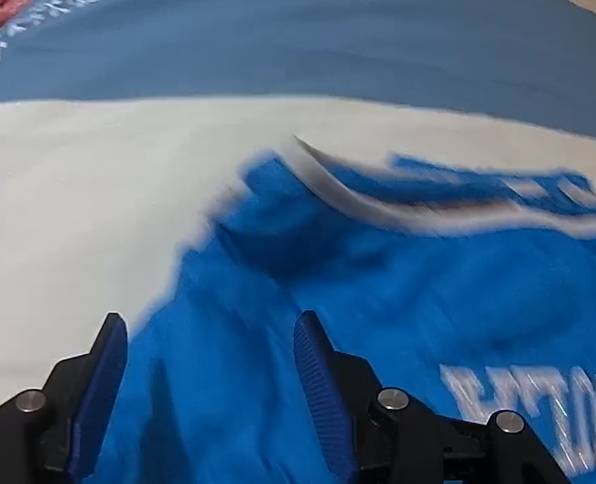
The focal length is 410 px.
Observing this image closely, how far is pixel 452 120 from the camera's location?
293mm

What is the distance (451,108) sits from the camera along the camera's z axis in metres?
0.298

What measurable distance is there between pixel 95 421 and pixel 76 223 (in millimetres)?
171

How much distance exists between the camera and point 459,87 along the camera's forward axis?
31.2 centimetres

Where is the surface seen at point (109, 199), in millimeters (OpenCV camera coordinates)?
(-109, -25, 224)

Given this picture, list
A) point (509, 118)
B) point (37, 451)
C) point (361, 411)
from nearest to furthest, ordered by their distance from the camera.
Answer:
point (37, 451) → point (361, 411) → point (509, 118)

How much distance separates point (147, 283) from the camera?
0.683ft

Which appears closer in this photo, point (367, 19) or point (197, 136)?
point (197, 136)

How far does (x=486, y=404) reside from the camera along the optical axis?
0.554 feet

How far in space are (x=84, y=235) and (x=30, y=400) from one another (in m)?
0.167

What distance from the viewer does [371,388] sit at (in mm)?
87

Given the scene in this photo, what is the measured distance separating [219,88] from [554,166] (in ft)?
0.905

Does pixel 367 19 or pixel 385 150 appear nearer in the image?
pixel 385 150

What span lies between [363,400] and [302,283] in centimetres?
10.7

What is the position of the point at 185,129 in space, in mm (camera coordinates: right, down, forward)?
(-71, -72, 252)

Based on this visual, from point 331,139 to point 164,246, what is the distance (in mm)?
126

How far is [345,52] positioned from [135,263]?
0.227 meters

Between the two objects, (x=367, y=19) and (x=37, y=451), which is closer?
(x=37, y=451)

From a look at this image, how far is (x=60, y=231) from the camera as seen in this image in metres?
0.211

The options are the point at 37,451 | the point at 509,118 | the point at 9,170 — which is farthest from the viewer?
the point at 509,118

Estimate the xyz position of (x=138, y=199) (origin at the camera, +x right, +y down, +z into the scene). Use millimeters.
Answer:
(-91, -24, 227)

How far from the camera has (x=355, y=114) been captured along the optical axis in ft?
0.913

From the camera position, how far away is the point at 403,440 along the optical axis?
0.070 meters
